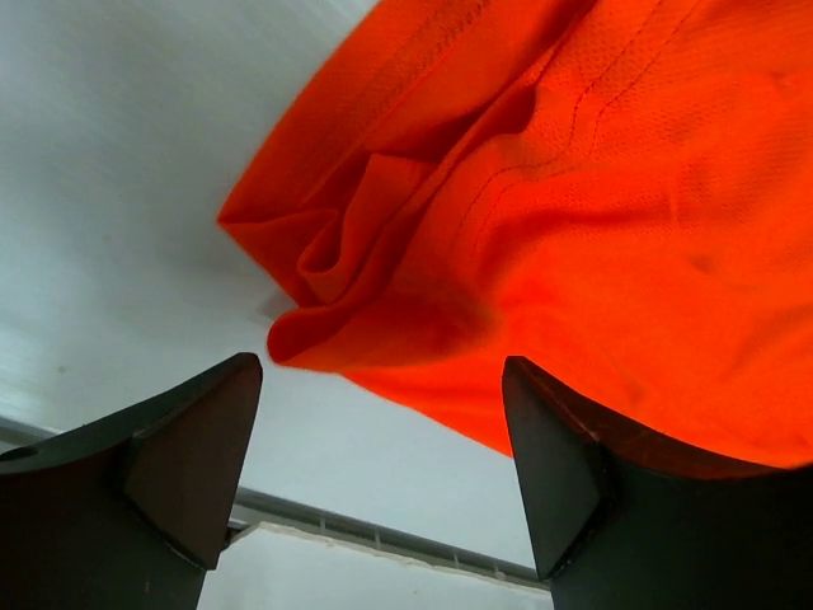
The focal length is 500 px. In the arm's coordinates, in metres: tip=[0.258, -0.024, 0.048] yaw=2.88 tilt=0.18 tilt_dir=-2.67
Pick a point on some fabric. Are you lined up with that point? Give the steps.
Fabric: at (565, 184)
Spot straight below the gripper: (369, 289)
Error right in the picture ≈ 0.066 m
Error up in the picture ≈ 0.033 m
Picture right, in the arm's axes = (cos(yaw), sin(yaw)) = (cos(2.88), sin(2.88)) = (-0.966, 0.259)
Picture up, in the arm's axes = (-sin(yaw), cos(yaw)) = (-0.259, -0.966)
Move = error right × picture right + error up × picture up = 0.066 × (-0.966, 0.259) + 0.033 × (-0.259, -0.966) = (-0.072, -0.015) m
Target = tip + move = (0.258, -0.024) + (-0.072, -0.015) = (0.186, -0.039) m
Distance to move = √((-0.072)² + (-0.015)²) = 0.074 m
Lined up (within 0.02 m)? 0.074 ≥ 0.02, so no
